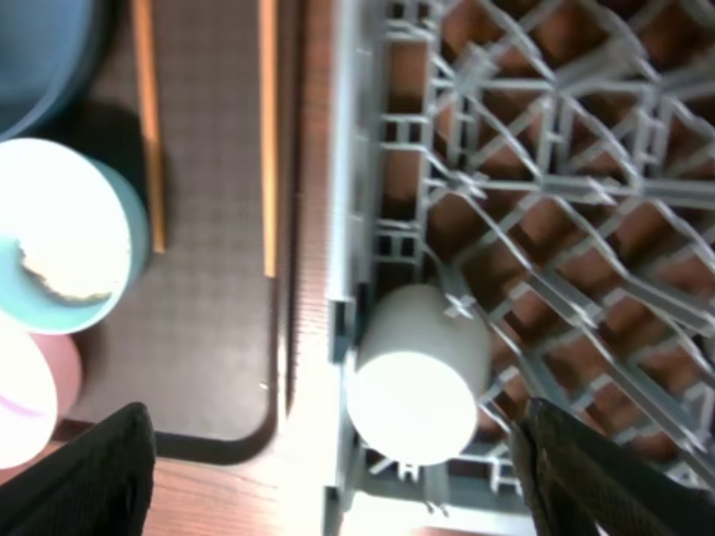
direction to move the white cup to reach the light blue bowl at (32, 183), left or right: left
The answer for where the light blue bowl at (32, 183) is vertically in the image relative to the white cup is up.
